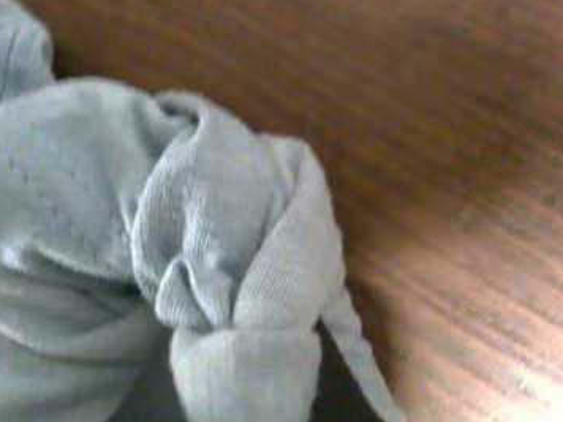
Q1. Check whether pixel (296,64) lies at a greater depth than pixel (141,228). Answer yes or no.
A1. yes

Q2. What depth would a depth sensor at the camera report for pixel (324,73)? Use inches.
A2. 4.2 inches

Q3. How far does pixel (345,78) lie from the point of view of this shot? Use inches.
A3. 4.2 inches

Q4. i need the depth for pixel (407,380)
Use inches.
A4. 4.5 inches

